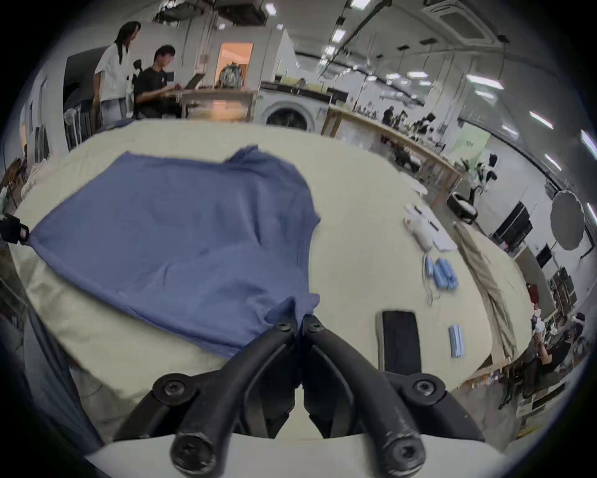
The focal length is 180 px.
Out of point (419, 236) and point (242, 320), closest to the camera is point (242, 320).
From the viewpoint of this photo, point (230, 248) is 26.6 centimeters away.
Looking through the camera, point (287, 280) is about 25.0 centimeters away.
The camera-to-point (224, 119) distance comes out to 132.8 centimeters.
